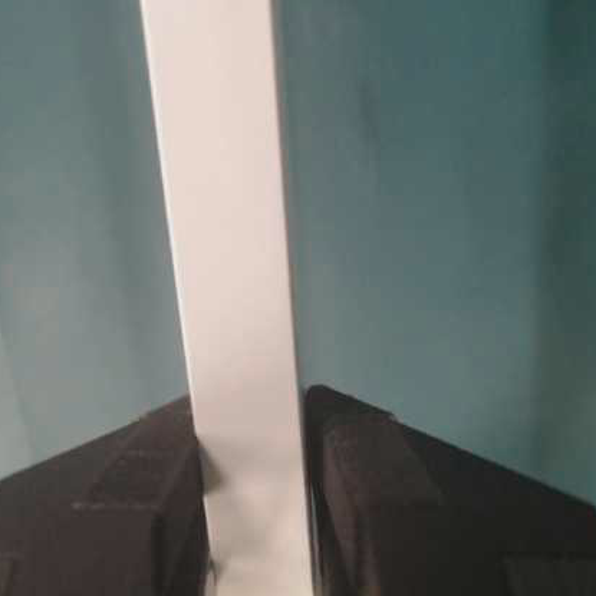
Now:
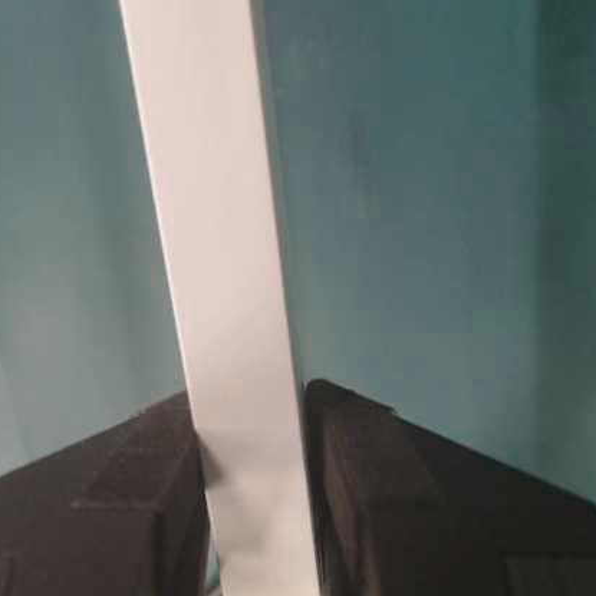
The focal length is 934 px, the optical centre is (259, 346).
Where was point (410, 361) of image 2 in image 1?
[416, 343]
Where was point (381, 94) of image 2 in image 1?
[391, 70]
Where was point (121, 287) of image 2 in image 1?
[124, 266]
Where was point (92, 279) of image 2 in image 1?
[95, 257]
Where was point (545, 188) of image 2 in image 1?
[555, 168]
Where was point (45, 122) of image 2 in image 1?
[48, 97]
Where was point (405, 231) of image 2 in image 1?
[413, 211]
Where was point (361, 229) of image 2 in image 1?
[368, 208]
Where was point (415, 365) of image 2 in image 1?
[422, 347]
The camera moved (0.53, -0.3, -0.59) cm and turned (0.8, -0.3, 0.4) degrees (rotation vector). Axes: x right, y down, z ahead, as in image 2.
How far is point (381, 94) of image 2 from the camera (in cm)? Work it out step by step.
Match in image 1: (391, 70)
Lens distortion: small
Without the rotation = (391, 70) rotated by (-0.8, 0.3, -0.4) degrees = (394, 83)
Parallax in x = 394 - 381 = 13 px
Pixels from centre = 394 - 259 = 135 px
Depth = (focal length × move right - pixels from centre × move ahead) / parallax = (934 × 0.53 - 135 × (-0.59)) / 13 = (495.02 - (-79.65)) / 13 = 574.67 / 13 = 44.2 cm
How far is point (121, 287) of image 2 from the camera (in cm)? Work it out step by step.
Match in image 1: (124, 266)
Lens distortion: small
Without the rotation = (124, 266) rotated by (-0.8, 0.3, -0.4) degrees = (129, 280)
Parallax in x = 129 - 121 = 8 px, too small to triangulate
Estimated depth ≈ 49.6 cm
